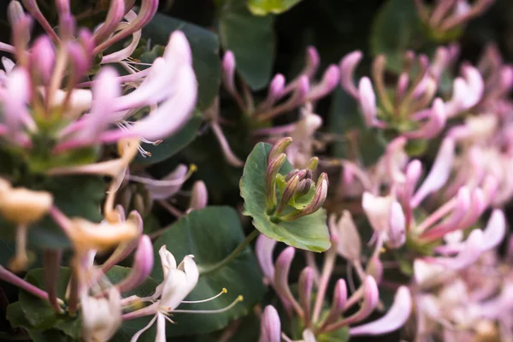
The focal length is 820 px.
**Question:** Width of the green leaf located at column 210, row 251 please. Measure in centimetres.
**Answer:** approximately 4 centimetres

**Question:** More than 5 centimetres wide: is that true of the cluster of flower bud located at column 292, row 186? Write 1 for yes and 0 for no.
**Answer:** 0

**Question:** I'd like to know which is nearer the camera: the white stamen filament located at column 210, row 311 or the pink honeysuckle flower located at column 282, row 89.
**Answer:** the white stamen filament

